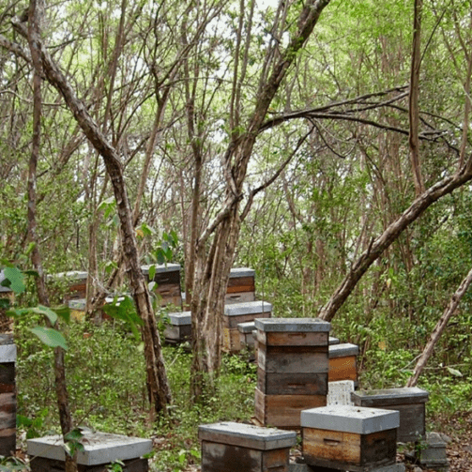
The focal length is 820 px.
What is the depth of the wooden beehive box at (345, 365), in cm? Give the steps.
Opposite edges: (343, 343), (343, 380)
Real size ≈ 31.5 cm
Apparent size = 380 − 343 = 37 px
Distance from the camera = focal length × real size ÷ apparent size = 820 × 31.5 ÷ 37 = 698.1 cm
